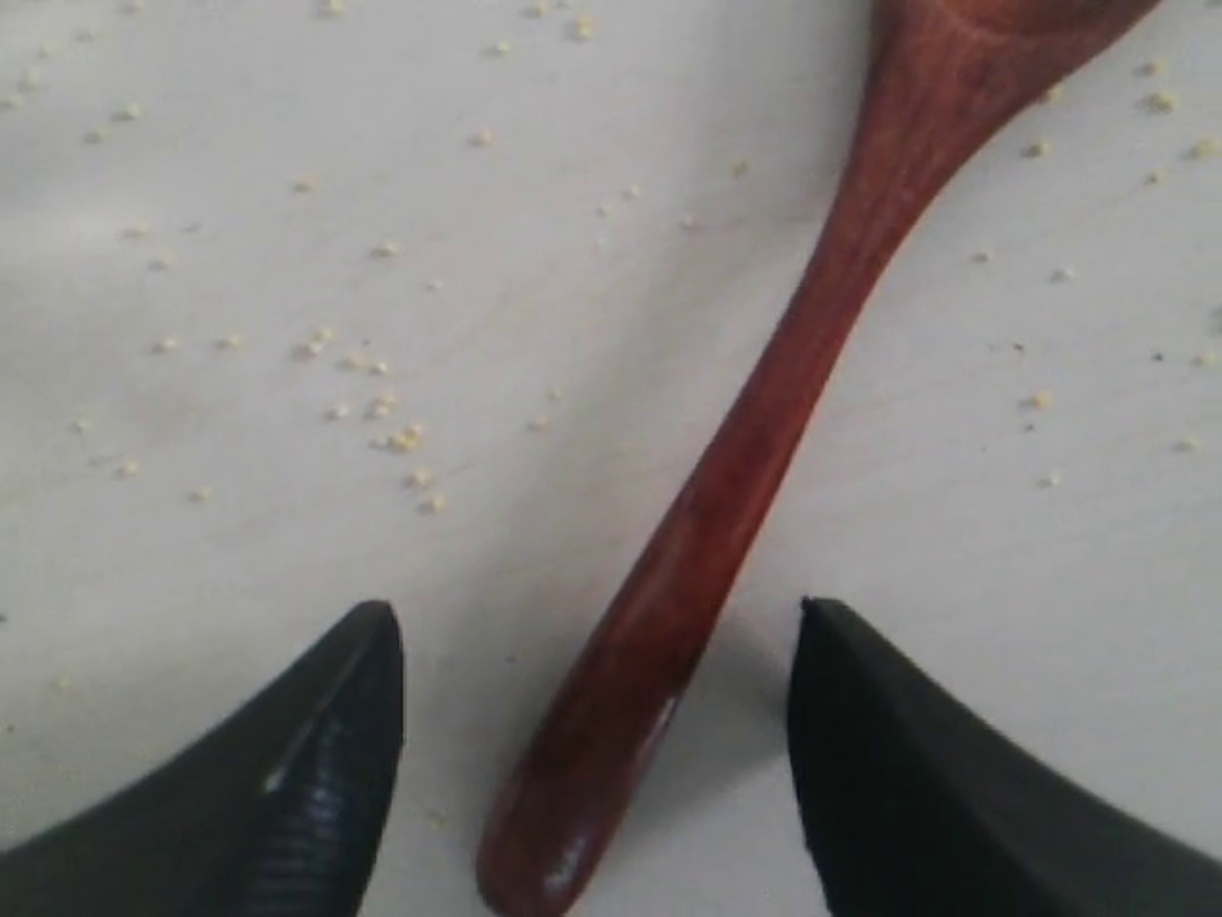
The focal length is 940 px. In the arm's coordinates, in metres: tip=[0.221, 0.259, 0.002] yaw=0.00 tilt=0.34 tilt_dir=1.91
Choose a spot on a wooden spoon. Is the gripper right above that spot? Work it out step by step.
Wooden spoon: pixel (957, 67)
Going straight down, the gripper lands at: (602, 667)
Gap right in the image ≈ 0.042 m
Gap up in the image ≈ 0.075 m
Image right, in the arm's axes = (cos(yaw), sin(yaw)) = (cos(0.00), sin(0.00)) = (1.000, 0.000)
Image up, in the arm's axes = (-sin(yaw), cos(yaw)) = (0.000, 1.000)
Move = gap right · image right + gap up · image up = 0.042 · (1.000, 0.000) + 0.075 · (0.000, 1.000) = (0.042, 0.075) m
Goal = tip + move = (0.221, 0.259) + (0.042, 0.075) = (0.263, 0.334) m
Length of the move = √(0.042² + 0.075²) = 0.086 m
Lined up (within 0.02 m)? 0.086 ≥ 0.02, so no
